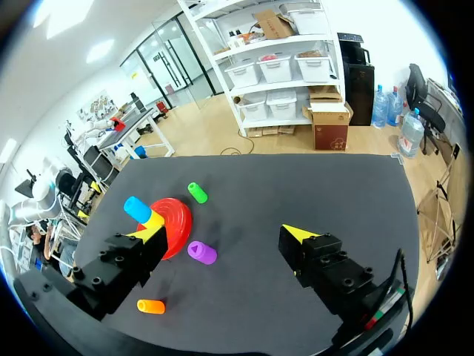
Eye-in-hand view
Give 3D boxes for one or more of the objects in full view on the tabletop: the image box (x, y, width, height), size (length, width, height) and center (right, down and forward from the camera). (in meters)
- purple plastic cup: [187, 241, 30, 24]; [0.034, 0.033, 0.054]; [-0.060, 0.141, 0.262] m

